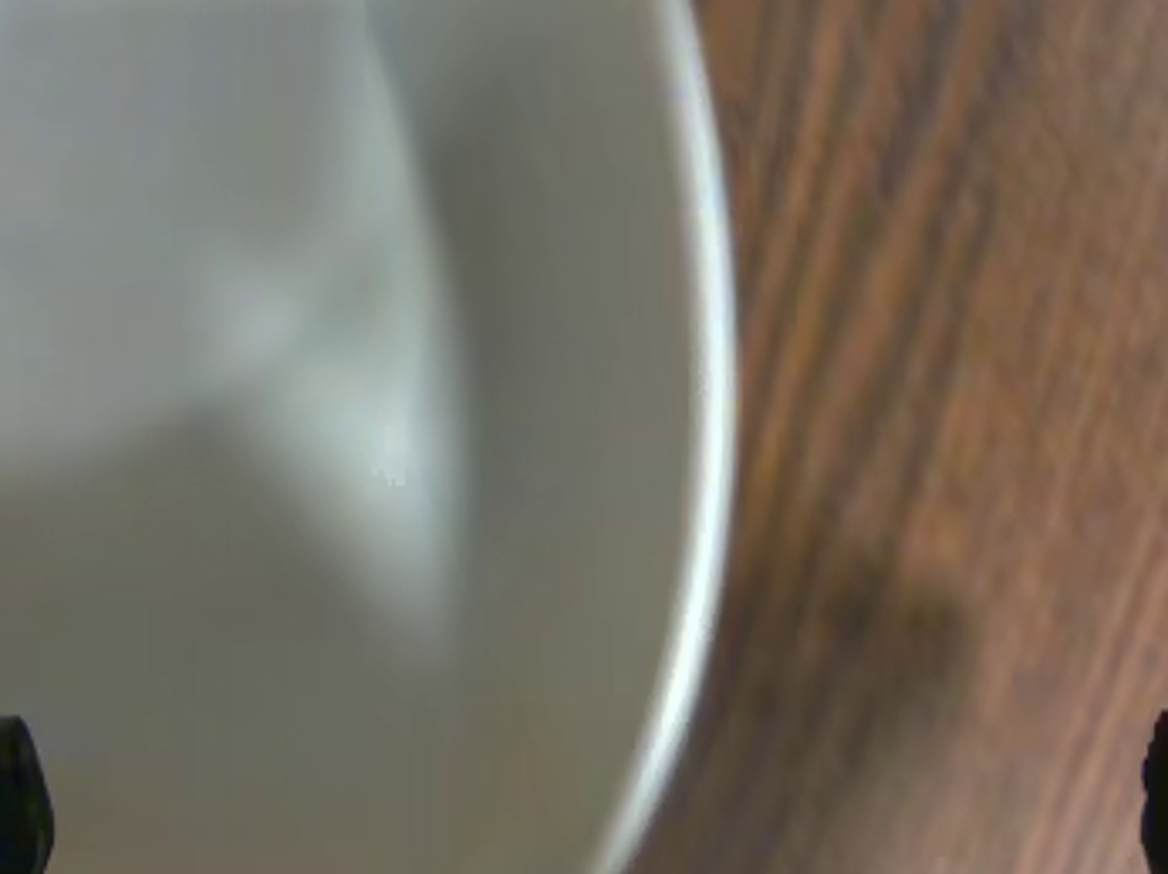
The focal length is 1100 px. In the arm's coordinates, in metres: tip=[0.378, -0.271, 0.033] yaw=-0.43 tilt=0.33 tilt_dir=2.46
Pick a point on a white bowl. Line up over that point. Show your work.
White bowl: pixel (119, 278)
Going straight down, the gripper lands at: (673, 573)
Gap right in the image ≈ -0.074 m
Gap up in the image ≈ 0.029 m
Image right, in the arm's axes = (cos(yaw), sin(yaw)) = (cos(-0.43), sin(-0.43)) = (0.909, -0.417)
Image up, in the arm's axes = (-sin(yaw), cos(yaw)) = (0.417, 0.909)
Move = gap right * image right + gap up * image up = -0.074 * (0.909, -0.417) + 0.029 * (0.417, 0.909) = (-0.055, 0.057) m
Target = tip + move = (0.378, -0.271) + (-0.055, 0.057) = (0.323, -0.214) m
Length of the move = sqrt((-0.055)^2 + 0.057^2) = 0.079 m
Lined up before the move (within 0.02 m)? 0.079 >= 0.02, so no
